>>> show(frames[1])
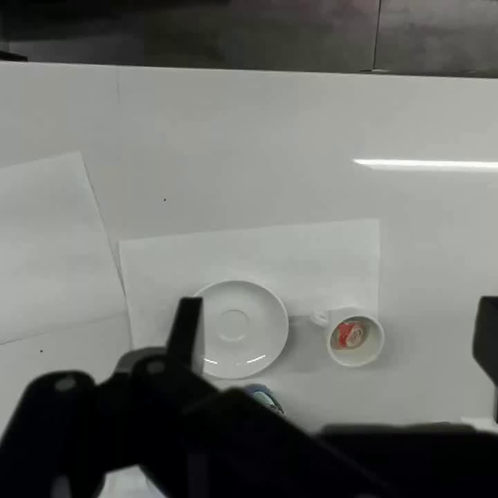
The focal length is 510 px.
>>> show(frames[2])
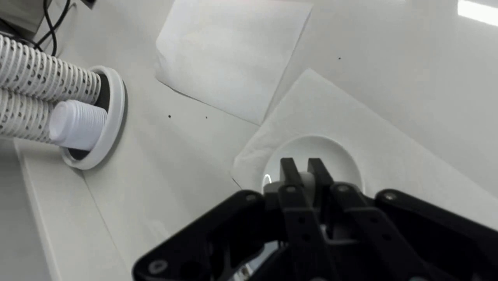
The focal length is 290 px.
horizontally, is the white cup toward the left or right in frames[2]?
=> left
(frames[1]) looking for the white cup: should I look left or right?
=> right
